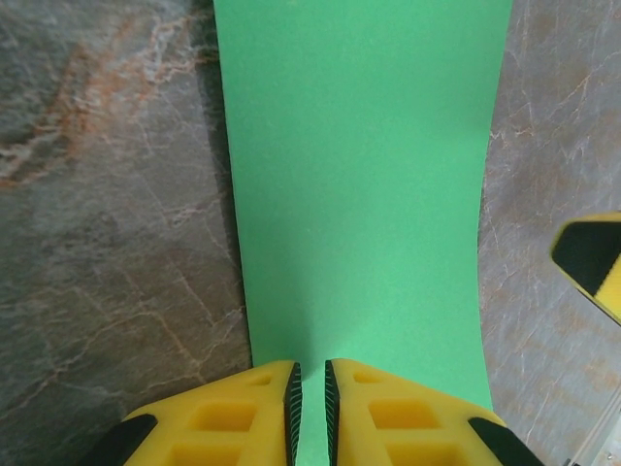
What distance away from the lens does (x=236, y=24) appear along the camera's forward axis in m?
0.06

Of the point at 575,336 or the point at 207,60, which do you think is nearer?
the point at 207,60

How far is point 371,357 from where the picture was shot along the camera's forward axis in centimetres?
11.1

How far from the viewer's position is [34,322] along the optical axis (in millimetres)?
56

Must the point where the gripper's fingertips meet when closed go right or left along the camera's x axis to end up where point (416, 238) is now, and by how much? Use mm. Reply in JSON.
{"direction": "right", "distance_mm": 31}

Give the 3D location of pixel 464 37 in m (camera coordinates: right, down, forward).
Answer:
(0.043, -0.054, 0.104)

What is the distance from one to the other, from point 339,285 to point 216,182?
0.04 metres

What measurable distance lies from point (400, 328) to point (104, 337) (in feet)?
0.28

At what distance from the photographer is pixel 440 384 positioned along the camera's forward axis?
0.470 feet

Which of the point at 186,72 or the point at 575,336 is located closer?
the point at 186,72

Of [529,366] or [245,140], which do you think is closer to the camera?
[245,140]

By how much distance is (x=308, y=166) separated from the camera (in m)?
0.08

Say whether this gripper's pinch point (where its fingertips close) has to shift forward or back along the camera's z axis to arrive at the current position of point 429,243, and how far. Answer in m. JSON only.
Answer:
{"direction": "forward", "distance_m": 0.023}

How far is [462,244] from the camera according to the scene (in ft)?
0.43

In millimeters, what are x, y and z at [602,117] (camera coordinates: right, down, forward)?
(152, -59, 194)

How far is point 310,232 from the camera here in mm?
85

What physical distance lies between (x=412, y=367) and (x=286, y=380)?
65 millimetres

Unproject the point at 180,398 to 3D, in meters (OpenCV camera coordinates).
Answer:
(-0.023, 0.030, 0.070)

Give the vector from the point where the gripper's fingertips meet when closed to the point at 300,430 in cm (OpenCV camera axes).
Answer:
(-0.3, 1.6, 0.5)

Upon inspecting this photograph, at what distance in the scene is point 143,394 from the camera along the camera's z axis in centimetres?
6.9

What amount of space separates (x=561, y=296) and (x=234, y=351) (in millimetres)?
222

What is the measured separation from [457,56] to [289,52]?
0.06m

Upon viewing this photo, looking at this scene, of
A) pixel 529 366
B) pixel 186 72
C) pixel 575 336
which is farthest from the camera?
pixel 575 336

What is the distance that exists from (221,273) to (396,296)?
0.06 metres

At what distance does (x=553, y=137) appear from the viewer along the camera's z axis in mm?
161

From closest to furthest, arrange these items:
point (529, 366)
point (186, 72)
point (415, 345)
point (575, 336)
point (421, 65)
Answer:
1. point (186, 72)
2. point (421, 65)
3. point (415, 345)
4. point (529, 366)
5. point (575, 336)

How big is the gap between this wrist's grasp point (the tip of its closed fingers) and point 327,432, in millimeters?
21
